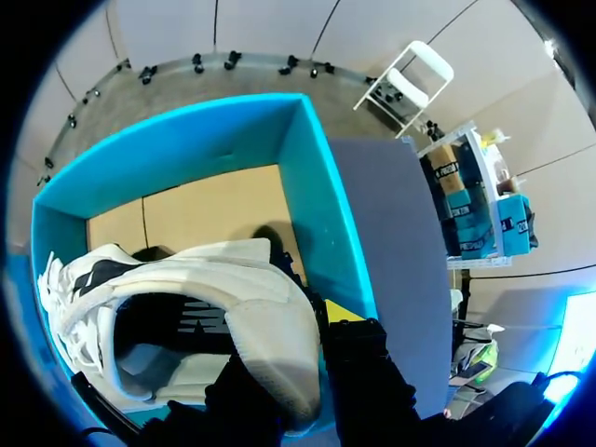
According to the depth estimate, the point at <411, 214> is 0.346m from the camera.
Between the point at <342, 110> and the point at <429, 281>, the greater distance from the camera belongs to the point at <342, 110>.
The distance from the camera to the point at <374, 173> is 0.332m.
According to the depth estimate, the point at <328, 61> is 1.263m from the camera.
